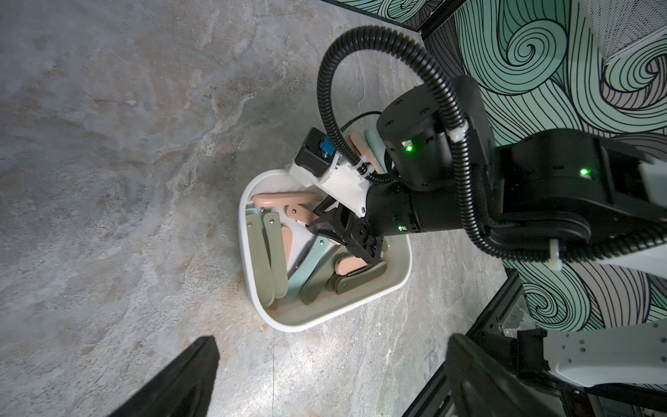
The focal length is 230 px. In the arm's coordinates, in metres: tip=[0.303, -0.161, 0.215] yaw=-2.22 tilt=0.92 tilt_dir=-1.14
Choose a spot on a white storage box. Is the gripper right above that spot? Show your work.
White storage box: pixel (299, 316)
Going straight down, the gripper lands at: (232, 310)
Offset right in the image ≈ 0.071 m
Offset up in the image ≈ -0.006 m
Image right, in the arm's axes = (cos(yaw), sin(yaw)) = (cos(-2.22), sin(-2.22)) = (-0.605, -0.797)
Image up, in the arm's axes = (-sin(yaw), cos(yaw)) = (0.797, -0.605)
Move = offset right × image right + offset up × image up = 0.071 × (-0.605, -0.797) + (-0.006) × (0.797, -0.605) = (-0.048, -0.053) m
New position = tip + move = (0.303, -0.161) + (-0.048, -0.053) = (0.255, -0.214) m
Distance to move = √((-0.048)² + (-0.053)²) = 0.072 m
Lined up (within 0.02 m)? 0.072 ≥ 0.02, so no
